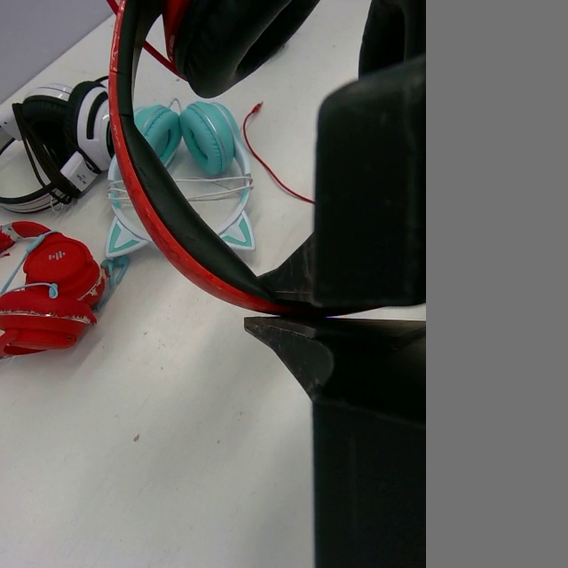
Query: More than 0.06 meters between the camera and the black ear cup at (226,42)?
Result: yes
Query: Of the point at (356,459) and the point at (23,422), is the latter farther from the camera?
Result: yes
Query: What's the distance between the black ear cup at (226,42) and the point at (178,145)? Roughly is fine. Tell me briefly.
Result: Approximately 0.38 meters.
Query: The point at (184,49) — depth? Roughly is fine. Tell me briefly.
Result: It's roughly 0.13 meters from the lens.
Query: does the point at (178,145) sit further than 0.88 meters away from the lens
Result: no
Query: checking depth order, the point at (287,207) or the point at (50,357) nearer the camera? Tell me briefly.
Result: The point at (50,357) is closest.
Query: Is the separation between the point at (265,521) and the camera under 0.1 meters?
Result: no
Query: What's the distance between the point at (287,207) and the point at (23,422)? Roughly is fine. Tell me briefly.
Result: approx 0.38 meters
